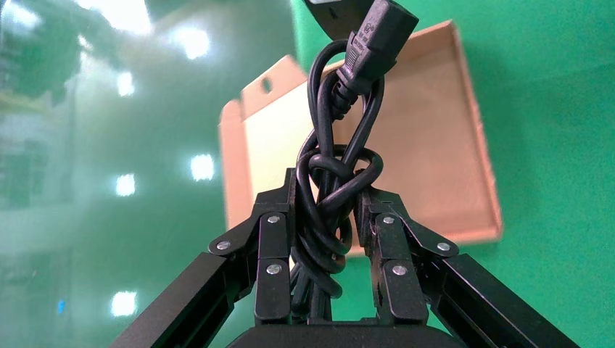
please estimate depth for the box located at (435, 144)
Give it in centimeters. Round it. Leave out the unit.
39

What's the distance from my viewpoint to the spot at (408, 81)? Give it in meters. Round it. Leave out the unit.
0.41

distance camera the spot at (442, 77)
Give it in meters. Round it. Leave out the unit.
0.39

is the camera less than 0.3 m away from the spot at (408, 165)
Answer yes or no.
no

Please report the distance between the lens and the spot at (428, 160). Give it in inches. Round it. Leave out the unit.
16

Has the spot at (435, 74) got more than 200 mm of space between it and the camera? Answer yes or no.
yes

